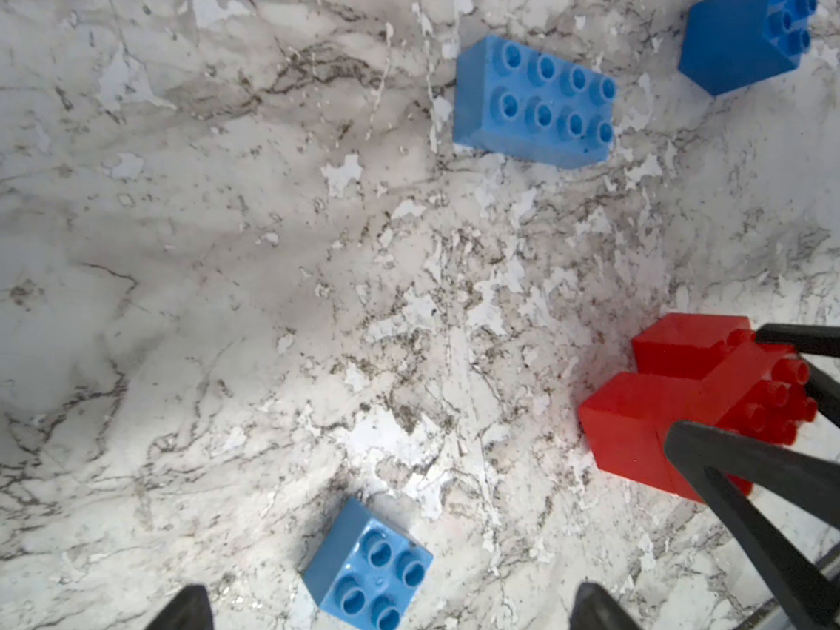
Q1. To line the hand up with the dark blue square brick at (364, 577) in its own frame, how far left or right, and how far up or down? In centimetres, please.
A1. left 0.6 cm, down 6.2 cm

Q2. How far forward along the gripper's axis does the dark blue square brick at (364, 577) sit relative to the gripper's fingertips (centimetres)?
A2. 5.3 cm

